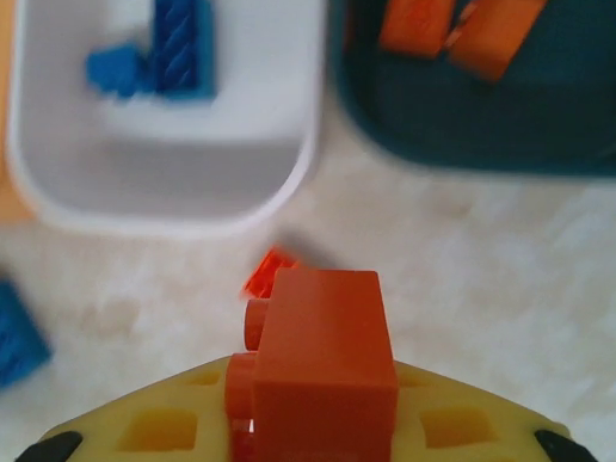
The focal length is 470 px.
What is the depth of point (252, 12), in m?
0.281
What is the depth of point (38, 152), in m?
0.252
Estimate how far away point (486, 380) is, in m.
0.243
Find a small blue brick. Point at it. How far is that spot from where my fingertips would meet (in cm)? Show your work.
Where the fingertips would meet: at (301, 381), depth ≈ 9.3 cm
Small blue brick: at (116, 71), depth ≈ 26.6 cm
Forward = object depth − fingertip depth = 26.6 − 9.3 = 17.3 cm
Right of the fingertips ≈ -10.4 cm
Down from the fingertips ≈ -11.1 cm
Total distance = √(forward² + right² + down²) = √(17.3² + (-10.4)² + (-11.1)²) = 23.0 cm
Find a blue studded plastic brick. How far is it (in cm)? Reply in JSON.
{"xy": [7, 345], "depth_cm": 28.7}
